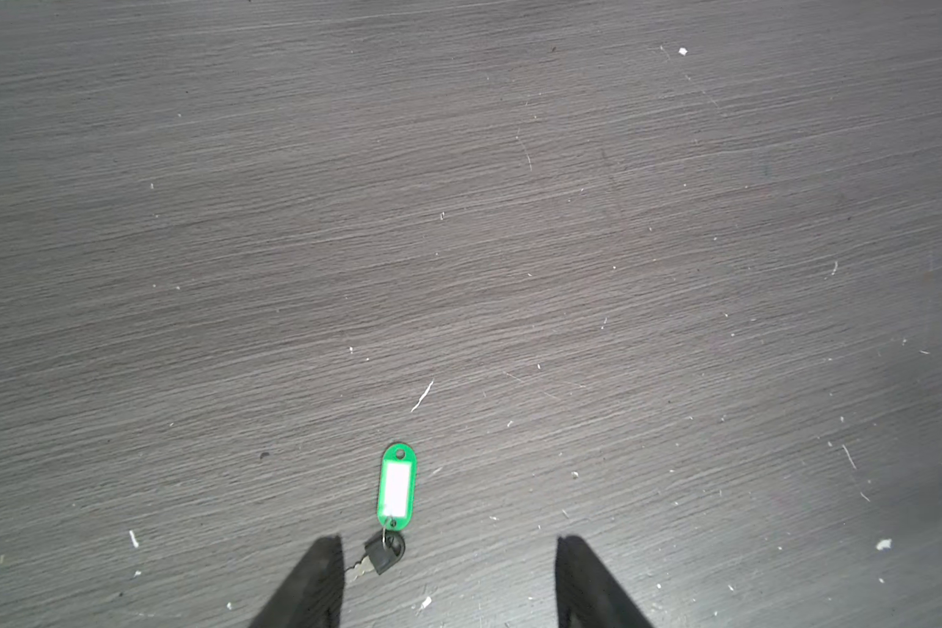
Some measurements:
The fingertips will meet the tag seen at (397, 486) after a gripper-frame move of 0.03 m left, 0.11 m down and 0.13 m forward.
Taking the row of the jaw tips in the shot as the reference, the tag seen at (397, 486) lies above it.
